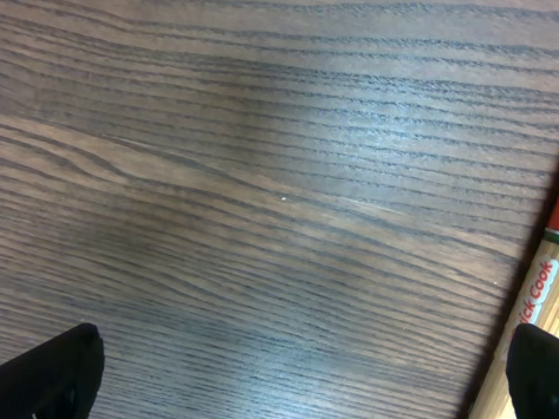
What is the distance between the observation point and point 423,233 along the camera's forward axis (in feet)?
0.573

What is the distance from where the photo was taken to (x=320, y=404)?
18.9 centimetres

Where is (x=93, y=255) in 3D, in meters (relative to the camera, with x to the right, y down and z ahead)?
(-0.085, 0.021, 0.180)

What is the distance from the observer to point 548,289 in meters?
0.164

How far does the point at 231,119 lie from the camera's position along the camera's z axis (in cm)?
16.9

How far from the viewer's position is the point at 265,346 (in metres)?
0.185

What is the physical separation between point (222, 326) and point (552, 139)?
0.175 meters

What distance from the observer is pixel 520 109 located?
0.543 ft

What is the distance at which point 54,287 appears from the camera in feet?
0.598

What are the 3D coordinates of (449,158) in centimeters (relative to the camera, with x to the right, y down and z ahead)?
(7.7, -2.3, 16.9)

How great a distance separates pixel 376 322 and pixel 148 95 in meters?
0.147

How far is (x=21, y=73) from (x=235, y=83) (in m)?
0.091

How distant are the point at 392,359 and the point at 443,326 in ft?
0.097

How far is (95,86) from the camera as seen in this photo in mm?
169

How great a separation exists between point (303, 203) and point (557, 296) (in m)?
0.121

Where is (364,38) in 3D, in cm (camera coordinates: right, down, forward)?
(3.7, -7.4, 16.3)

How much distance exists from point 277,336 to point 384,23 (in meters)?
0.150

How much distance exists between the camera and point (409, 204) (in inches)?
6.80
